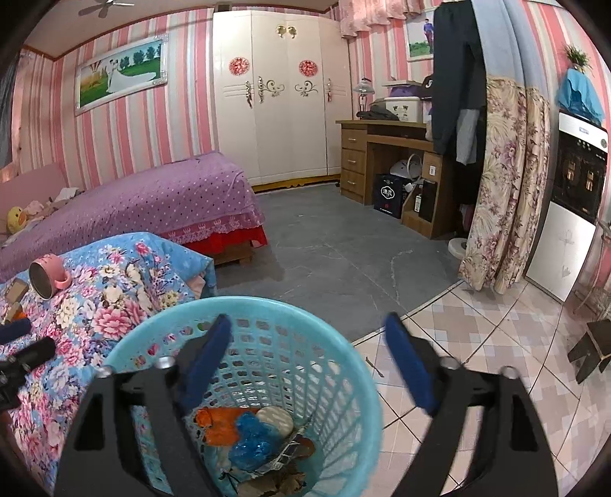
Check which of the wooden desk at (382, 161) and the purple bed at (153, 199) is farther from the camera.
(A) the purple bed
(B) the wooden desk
(B) the wooden desk

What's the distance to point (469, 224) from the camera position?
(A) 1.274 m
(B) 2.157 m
(A) 1.274 m

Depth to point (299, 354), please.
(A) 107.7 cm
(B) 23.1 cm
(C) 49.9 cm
(B) 23.1 cm

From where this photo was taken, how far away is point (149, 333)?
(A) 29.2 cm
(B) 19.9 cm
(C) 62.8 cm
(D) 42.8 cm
(B) 19.9 cm

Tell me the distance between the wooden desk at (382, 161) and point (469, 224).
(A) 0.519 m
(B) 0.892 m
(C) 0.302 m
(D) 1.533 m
(B) 0.892 m

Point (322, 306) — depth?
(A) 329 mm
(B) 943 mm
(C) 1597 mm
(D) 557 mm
(B) 943 mm

